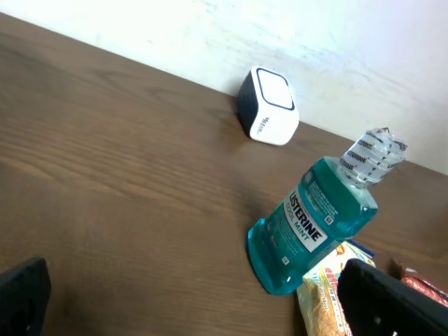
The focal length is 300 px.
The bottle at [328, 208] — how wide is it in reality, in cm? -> Approx. 6.1 cm
